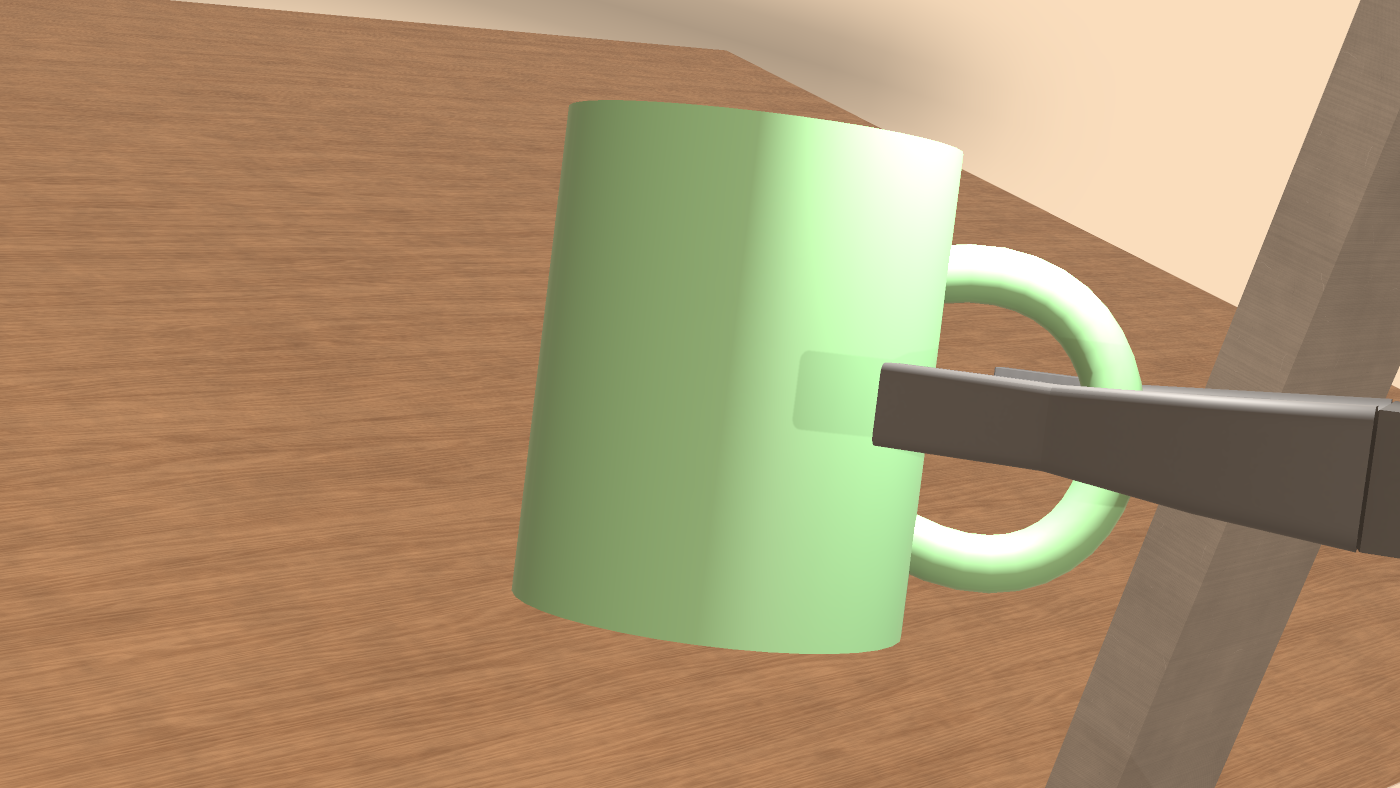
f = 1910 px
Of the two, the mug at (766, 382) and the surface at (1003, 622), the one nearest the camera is the mug at (766, 382).
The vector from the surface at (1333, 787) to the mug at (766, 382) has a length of 243.5 centimeters.
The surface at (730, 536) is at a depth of 29.8 centimeters.
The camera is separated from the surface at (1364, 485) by 23.2 centimeters.
